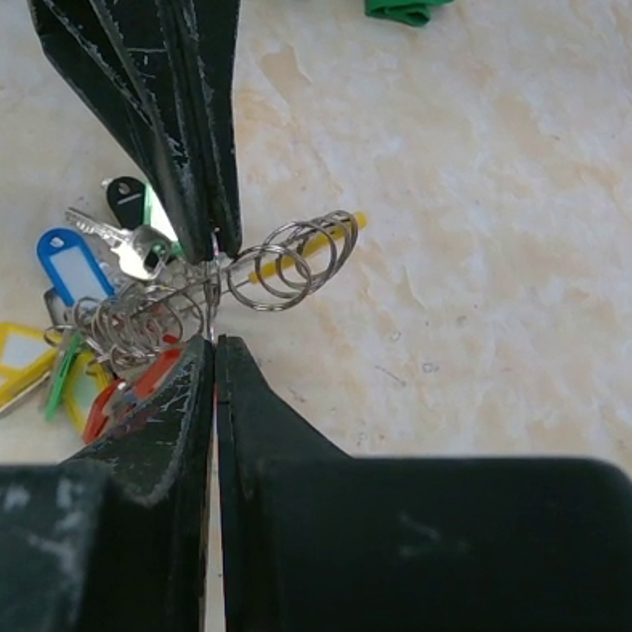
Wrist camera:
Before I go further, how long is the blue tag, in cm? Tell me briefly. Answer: Maybe 3.5 cm.
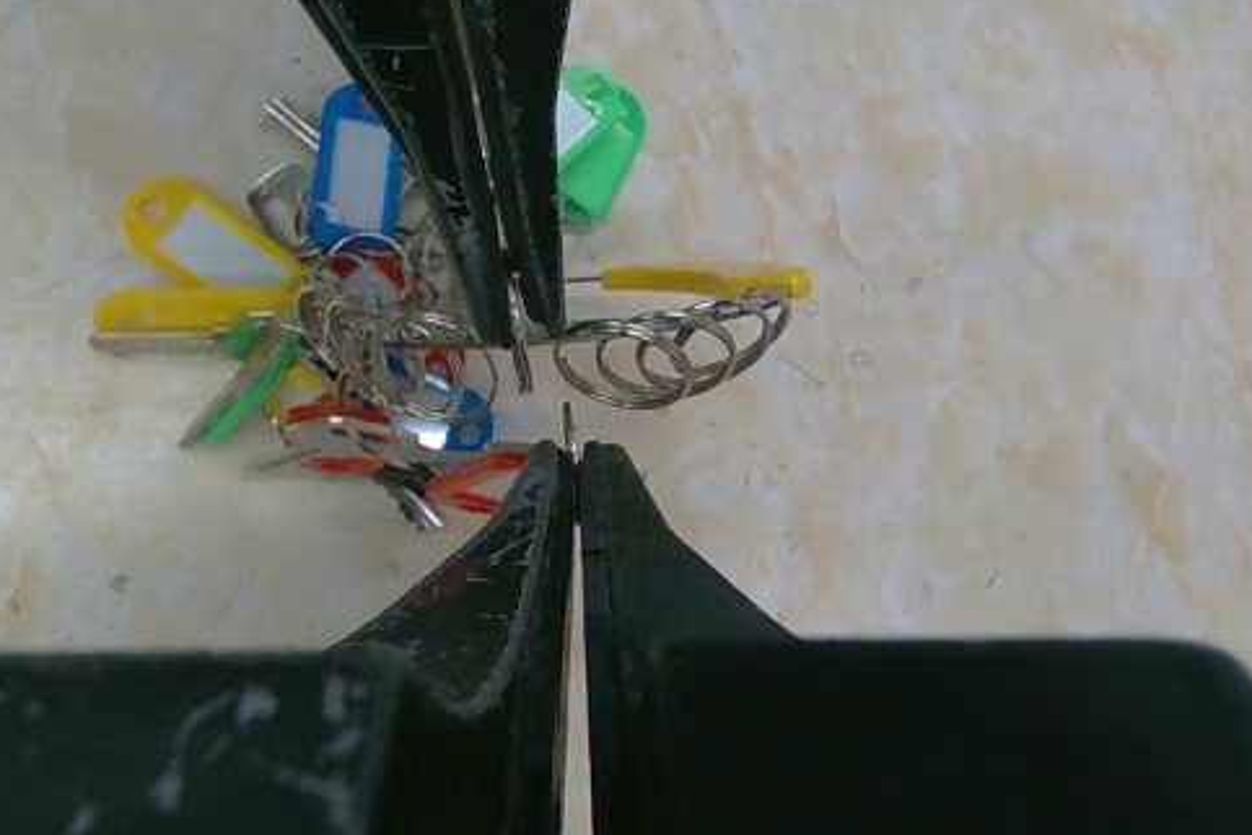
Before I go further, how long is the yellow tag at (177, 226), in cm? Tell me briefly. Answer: Maybe 3.7 cm.
